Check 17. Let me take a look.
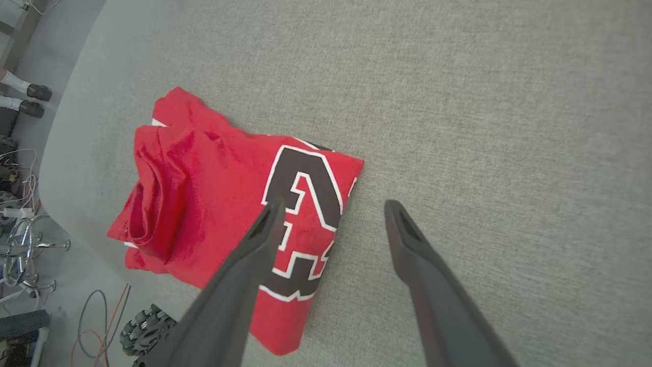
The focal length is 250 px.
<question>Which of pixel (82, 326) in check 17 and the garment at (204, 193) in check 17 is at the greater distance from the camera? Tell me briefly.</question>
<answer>Pixel (82, 326) in check 17 sits farther back.</answer>
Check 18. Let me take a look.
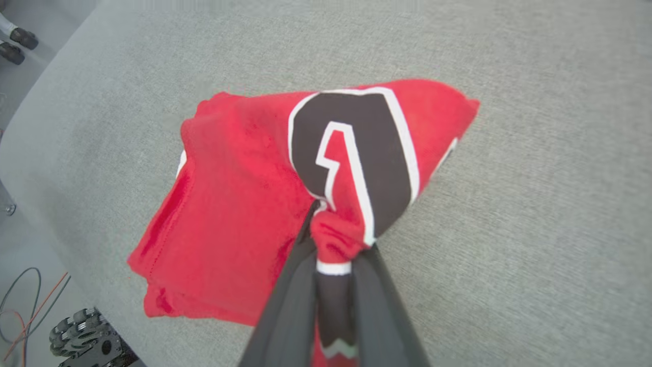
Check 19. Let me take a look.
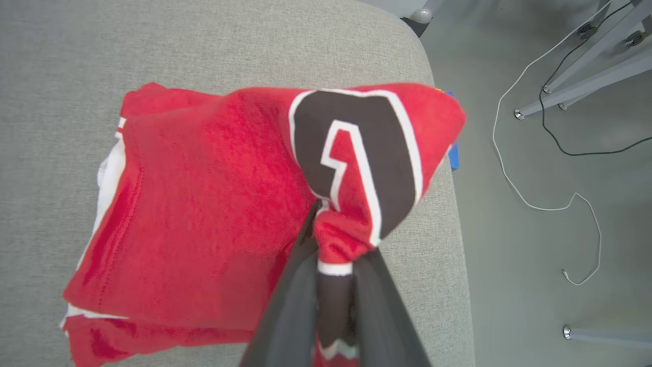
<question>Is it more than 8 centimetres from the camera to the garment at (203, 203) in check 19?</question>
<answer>yes</answer>
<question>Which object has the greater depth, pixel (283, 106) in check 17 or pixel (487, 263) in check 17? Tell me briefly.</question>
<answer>Pixel (283, 106) in check 17, by depth.</answer>
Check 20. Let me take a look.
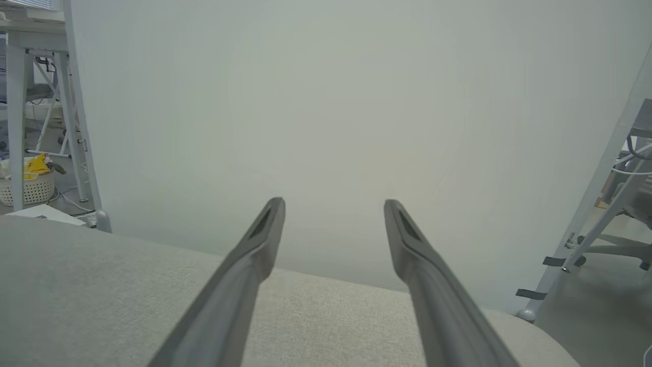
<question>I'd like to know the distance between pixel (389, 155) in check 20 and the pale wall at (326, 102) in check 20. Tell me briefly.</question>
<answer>About 16.5 centimetres, straight-line.</answer>
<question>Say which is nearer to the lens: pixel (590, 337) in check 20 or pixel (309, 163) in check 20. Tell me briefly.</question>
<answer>I'd say pixel (309, 163) in check 20.</answer>
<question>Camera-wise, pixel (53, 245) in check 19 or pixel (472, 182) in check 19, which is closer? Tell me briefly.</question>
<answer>Pixel (53, 245) in check 19 is closest.</answer>
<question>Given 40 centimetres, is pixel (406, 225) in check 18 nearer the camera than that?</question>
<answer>yes</answer>
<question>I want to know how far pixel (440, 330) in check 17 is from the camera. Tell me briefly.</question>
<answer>6.1 centimetres from the camera.</answer>
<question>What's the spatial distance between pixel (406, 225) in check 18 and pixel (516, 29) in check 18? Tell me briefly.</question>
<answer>That's roughly 19.2 centimetres.</answer>
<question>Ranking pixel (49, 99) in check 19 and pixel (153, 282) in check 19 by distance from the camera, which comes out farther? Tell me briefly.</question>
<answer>Pixel (49, 99) in check 19 is the more distant one.</answer>
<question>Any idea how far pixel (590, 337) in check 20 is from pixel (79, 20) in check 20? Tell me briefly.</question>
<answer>It's about 210.2 centimetres.</answer>
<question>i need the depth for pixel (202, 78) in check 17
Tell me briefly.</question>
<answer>Around 26.7 centimetres.</answer>
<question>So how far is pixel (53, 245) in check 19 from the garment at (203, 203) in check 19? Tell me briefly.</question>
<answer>Around 11.1 centimetres, point to point.</answer>
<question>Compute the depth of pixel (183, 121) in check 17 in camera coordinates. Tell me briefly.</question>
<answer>Looks like 23.4 centimetres.</answer>
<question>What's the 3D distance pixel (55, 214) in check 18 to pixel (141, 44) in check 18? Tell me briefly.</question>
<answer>Somewhere around 24.1 centimetres.</answer>
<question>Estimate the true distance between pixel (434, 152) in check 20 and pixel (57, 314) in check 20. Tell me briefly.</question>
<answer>Best guess: 60.3 centimetres.</answer>
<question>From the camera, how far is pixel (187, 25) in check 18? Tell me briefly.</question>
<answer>Its depth is about 30.8 centimetres.</answer>
